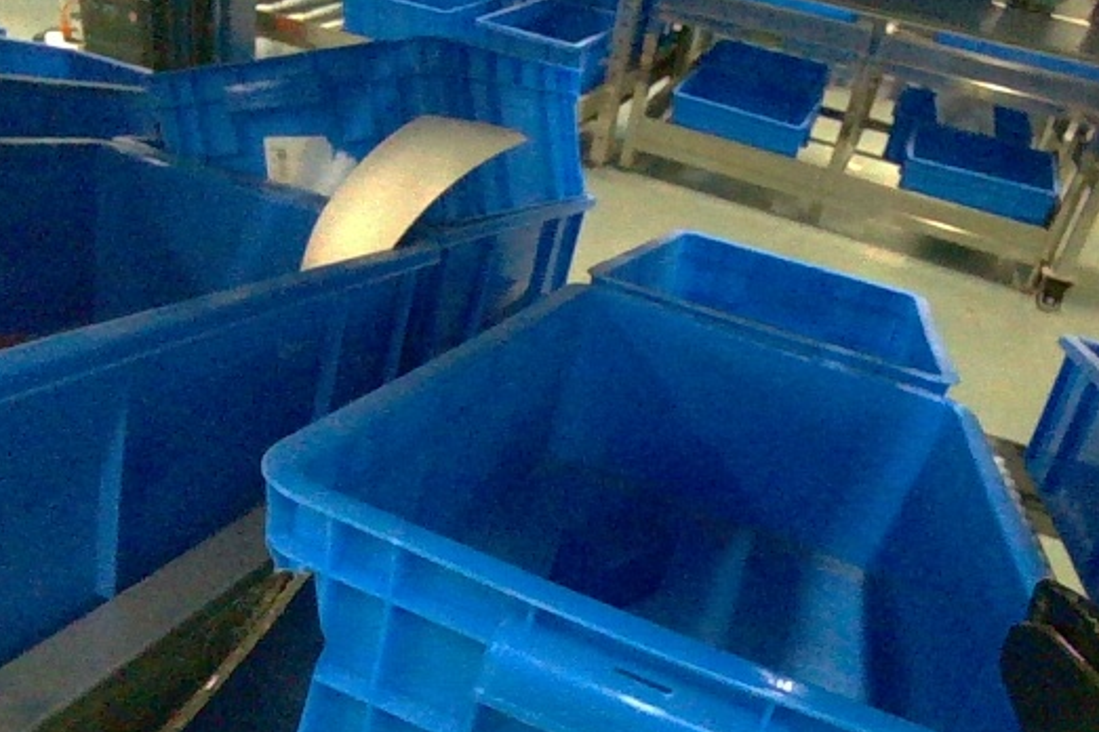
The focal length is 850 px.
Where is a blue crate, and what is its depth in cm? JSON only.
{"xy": [860, 324], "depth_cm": 103.2}
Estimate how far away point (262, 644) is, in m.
0.084
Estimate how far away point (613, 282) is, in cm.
71.6
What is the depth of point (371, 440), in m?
0.380
